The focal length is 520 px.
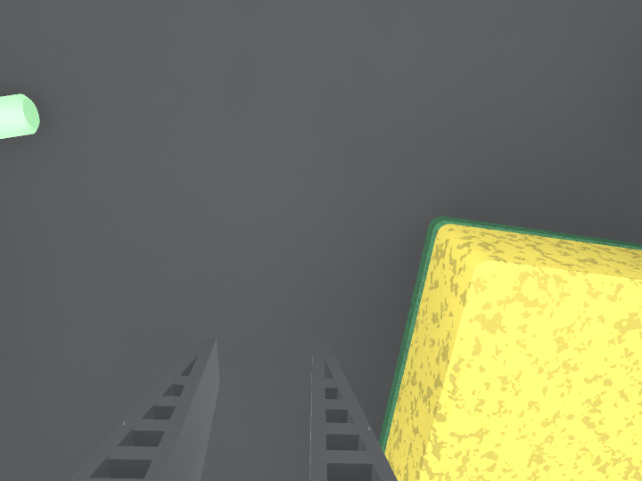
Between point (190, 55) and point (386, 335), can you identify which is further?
point (386, 335)

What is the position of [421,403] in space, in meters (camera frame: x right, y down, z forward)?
(0.023, 0.037, 0.119)

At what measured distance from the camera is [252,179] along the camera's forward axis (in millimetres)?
124

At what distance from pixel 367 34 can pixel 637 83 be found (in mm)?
66

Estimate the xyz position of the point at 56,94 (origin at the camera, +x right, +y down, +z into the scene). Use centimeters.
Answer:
(-5.9, -3.2, 11.5)

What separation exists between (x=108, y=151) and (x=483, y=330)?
0.301 feet

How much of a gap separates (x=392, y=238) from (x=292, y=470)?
76mm

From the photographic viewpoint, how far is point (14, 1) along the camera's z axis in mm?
109

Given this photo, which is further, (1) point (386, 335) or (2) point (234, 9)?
(1) point (386, 335)

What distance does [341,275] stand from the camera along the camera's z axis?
0.438 ft

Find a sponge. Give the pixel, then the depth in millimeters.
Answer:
[519, 359], 104 millimeters

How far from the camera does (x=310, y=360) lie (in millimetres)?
141

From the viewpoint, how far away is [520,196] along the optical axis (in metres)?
0.13

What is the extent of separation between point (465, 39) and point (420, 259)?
0.05 meters

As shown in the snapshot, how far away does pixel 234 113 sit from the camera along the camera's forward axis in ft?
0.39

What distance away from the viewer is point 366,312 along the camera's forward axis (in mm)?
137

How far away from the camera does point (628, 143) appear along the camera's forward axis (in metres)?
0.13
